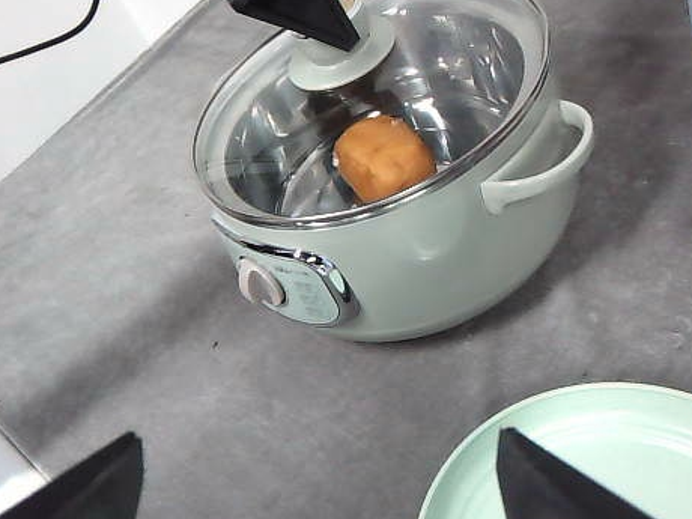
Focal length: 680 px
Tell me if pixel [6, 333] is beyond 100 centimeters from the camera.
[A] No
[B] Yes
[A] No
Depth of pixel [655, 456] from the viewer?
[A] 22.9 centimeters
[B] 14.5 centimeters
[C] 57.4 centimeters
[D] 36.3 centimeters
[D] 36.3 centimeters
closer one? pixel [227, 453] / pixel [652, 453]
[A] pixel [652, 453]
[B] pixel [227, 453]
[A] pixel [652, 453]
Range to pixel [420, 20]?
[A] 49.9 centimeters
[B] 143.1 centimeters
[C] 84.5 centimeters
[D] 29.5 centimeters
[A] 49.9 centimeters
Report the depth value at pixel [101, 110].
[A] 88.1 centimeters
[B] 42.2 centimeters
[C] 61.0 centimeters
[A] 88.1 centimeters
